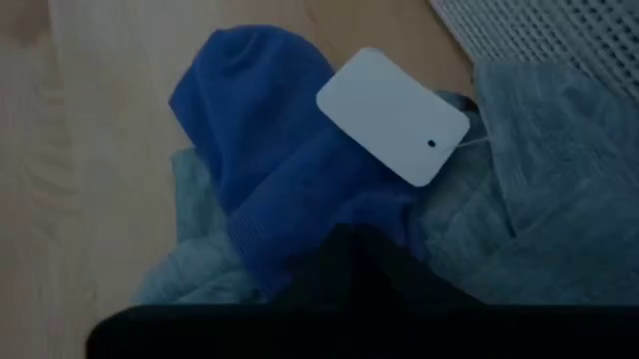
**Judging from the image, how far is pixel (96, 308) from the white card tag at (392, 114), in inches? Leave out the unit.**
5.6

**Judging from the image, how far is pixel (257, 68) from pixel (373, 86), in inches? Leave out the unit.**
1.9

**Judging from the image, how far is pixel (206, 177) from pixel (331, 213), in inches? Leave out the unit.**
2.3

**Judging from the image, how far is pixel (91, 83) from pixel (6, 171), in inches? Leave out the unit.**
2.1

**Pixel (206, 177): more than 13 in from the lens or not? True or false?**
false

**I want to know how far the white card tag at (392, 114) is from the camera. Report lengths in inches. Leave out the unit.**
4.6

